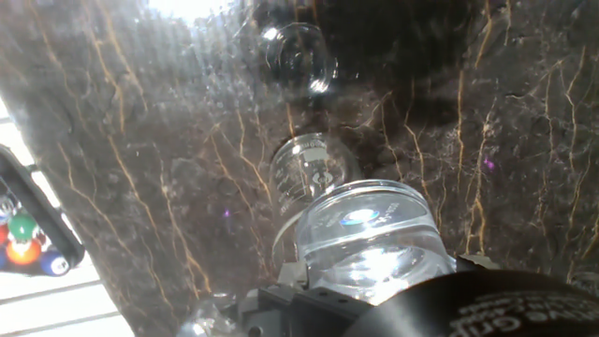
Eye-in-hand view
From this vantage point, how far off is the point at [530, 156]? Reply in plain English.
0.410 m.
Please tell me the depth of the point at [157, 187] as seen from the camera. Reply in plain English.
0.377 m or so.
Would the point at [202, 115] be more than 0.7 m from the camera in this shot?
nope
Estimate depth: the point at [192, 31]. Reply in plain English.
About 0.312 m from the camera.
